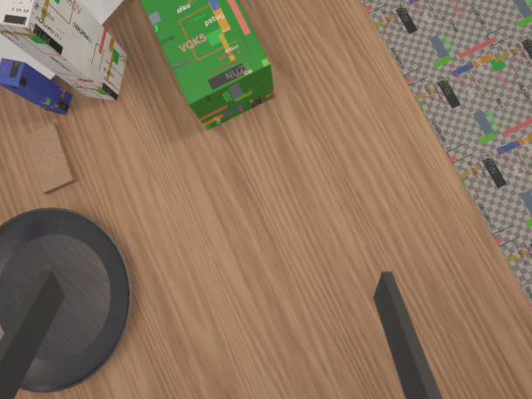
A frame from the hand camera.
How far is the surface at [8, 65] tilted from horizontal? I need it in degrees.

0

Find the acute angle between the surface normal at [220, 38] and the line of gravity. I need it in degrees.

0

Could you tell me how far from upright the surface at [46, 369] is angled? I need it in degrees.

72

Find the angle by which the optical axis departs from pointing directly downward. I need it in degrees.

9

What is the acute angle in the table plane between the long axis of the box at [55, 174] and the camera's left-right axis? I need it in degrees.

67

